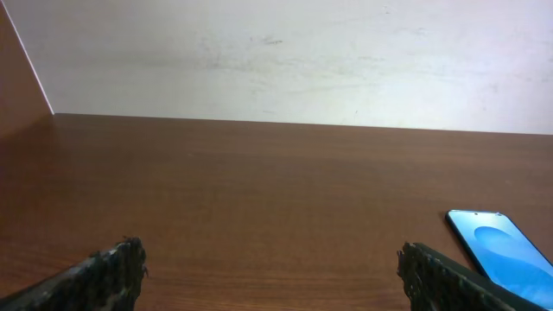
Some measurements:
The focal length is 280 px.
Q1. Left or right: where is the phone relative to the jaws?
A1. right

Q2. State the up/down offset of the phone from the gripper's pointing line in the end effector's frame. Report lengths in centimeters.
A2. 16 down

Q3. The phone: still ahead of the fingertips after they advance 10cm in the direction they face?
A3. yes

